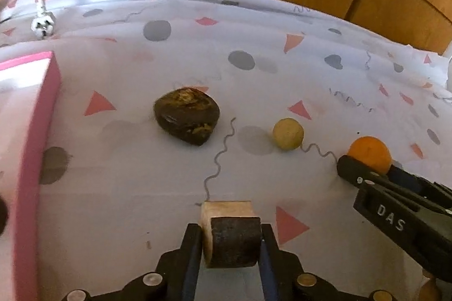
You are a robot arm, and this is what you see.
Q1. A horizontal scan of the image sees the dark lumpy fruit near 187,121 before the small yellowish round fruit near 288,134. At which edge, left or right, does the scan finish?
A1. Right.

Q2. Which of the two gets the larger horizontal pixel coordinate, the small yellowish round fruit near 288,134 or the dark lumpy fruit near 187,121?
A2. The small yellowish round fruit.

